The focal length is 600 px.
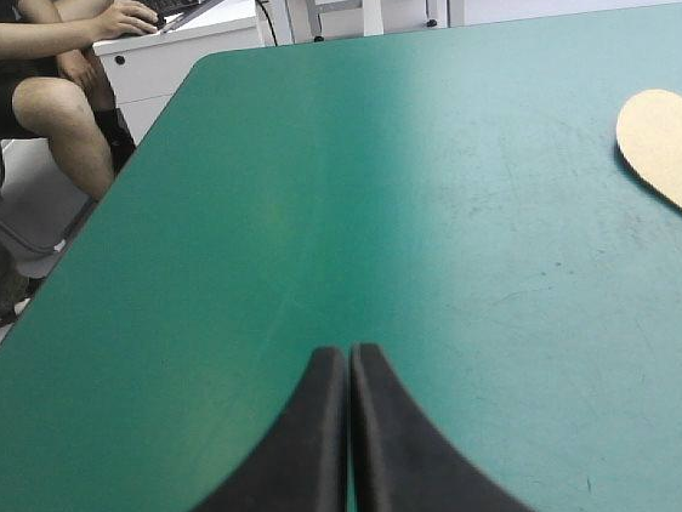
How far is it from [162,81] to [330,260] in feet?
3.95

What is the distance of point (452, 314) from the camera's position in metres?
0.36

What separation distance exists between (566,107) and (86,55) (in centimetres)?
136.9

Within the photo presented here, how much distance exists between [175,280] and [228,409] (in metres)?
0.12

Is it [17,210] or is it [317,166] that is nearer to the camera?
[317,166]

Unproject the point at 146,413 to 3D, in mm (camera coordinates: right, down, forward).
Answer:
(-109, 88, 341)

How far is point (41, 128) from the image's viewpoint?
4.528 ft

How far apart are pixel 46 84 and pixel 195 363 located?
1244mm

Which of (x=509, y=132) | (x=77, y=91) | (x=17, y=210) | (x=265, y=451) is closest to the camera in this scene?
(x=265, y=451)

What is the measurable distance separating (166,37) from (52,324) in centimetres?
114.6

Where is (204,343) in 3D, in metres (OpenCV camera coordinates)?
(-0.084, 0.054, 0.374)

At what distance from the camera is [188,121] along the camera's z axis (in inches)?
23.93

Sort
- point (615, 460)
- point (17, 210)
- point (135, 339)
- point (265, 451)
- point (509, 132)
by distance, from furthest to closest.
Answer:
1. point (17, 210)
2. point (509, 132)
3. point (135, 339)
4. point (615, 460)
5. point (265, 451)

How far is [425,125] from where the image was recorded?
1.759 feet

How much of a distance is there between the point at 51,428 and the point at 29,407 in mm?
26

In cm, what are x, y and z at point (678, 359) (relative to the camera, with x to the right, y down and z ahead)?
(17.5, 5.4, 31.7)

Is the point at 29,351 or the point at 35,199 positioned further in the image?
the point at 35,199

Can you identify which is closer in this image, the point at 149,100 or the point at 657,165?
the point at 657,165

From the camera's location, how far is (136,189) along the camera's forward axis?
0.52 meters

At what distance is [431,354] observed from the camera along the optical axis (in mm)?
342

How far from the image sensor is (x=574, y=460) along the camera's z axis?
28.4 cm

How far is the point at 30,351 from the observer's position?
392 millimetres

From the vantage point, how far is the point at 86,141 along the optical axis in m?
1.43
